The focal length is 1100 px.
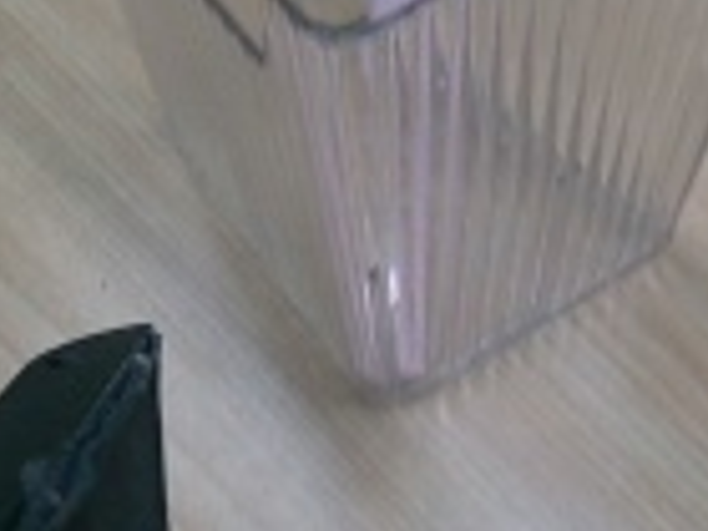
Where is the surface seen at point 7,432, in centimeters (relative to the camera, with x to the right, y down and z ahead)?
(-2.6, 1.3, 8.3)

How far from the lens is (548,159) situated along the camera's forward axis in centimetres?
17.7

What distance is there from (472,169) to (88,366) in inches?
3.38

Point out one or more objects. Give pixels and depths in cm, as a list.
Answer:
- cup [447,37]: 14.0 cm

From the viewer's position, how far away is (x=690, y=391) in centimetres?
21.8

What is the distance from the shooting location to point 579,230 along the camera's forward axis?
20.6cm

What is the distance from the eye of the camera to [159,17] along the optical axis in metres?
0.203

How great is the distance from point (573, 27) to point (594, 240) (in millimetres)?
67

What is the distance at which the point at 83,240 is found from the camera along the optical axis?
25.2 cm

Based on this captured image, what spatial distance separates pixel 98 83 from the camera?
0.921 feet

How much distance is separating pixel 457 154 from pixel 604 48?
0.027 meters

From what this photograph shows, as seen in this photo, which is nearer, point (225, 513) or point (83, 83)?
point (225, 513)

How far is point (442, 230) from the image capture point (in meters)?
0.175

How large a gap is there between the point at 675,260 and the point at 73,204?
0.449ft

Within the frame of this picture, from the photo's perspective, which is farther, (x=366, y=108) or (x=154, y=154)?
(x=154, y=154)

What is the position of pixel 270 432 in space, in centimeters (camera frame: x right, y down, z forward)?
(-1.7, 3.4, 22.0)

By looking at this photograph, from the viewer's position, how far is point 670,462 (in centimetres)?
20.9

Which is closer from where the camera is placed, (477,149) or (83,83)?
(477,149)
